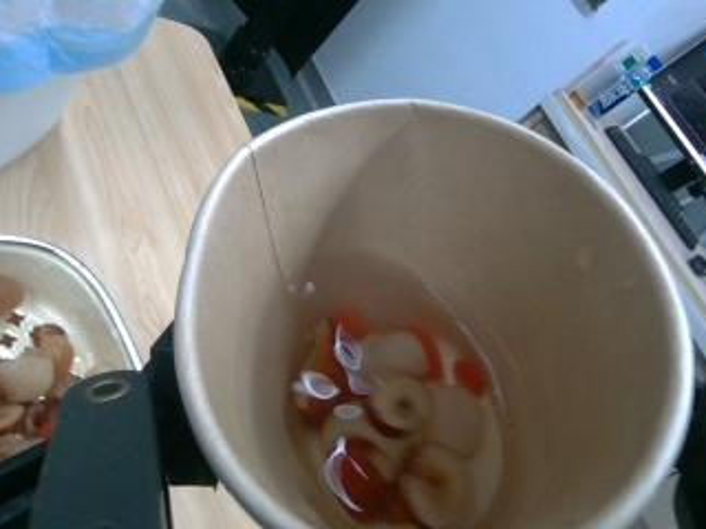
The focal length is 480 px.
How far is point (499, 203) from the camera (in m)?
0.109
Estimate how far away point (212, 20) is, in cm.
160.4
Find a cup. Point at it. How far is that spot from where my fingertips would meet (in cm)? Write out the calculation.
Where the fingertips would meet: pixel (396, 301), depth ≈ 11.2 cm
Cup: pixel (508, 221), depth ≈ 10.9 cm
Forward = object depth − fingertip depth = 10.9 − 11.2 = -0.3 cm
Right of the fingertips ≈ 2.6 cm
Down from the fingertips ≈ -1.8 cm
Straight-line distance = √(forward² + right² + down²) = √((-0.3)² + 2.6² + (-1.8)²) = 3.2 cm
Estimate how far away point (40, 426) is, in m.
0.205
